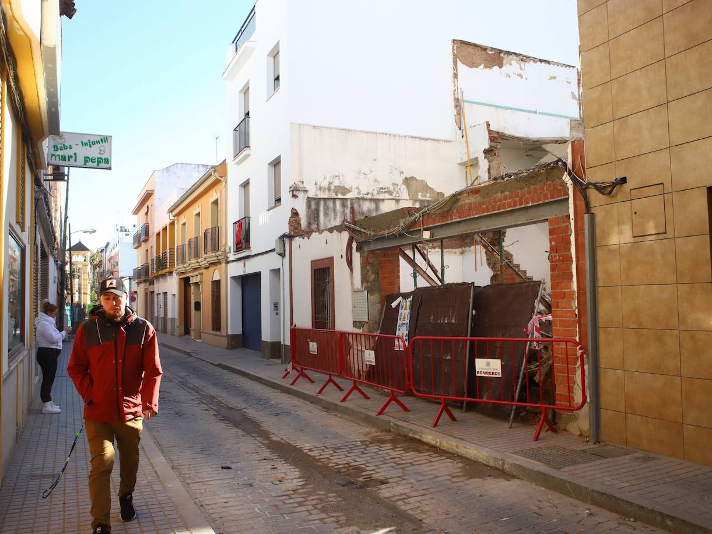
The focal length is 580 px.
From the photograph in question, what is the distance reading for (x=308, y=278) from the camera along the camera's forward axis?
14.0 m

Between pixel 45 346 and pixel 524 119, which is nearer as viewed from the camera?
pixel 45 346

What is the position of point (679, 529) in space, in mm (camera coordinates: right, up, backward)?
(2207, -1791, -3939)

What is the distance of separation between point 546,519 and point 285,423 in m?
4.48

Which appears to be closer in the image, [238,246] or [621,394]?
[621,394]

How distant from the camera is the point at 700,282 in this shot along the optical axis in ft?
16.5

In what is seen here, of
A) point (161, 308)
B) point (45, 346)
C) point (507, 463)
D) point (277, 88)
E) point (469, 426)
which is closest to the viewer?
point (507, 463)

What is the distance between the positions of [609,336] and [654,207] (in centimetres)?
137

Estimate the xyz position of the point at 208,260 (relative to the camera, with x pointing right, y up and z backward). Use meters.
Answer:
(-5.82, 0.24, -22.92)

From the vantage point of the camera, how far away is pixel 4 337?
197 inches

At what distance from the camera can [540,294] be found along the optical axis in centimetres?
751

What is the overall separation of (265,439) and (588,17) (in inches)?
239

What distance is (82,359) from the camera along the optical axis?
4.11 meters

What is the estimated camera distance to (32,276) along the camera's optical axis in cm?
906

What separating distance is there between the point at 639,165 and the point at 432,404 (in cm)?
446

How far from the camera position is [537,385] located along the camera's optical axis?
7369mm

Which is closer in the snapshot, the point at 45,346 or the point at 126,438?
the point at 126,438

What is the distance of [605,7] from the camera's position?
5992 mm

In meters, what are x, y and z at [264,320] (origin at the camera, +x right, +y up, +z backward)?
(-2.69, -1.57, -17.07)

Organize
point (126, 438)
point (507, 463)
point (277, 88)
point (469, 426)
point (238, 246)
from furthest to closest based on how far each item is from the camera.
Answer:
point (238, 246)
point (277, 88)
point (469, 426)
point (507, 463)
point (126, 438)

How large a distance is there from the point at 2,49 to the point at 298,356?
7.76 metres

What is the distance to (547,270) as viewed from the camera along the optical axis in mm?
12976

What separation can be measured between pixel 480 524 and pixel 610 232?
10.5ft
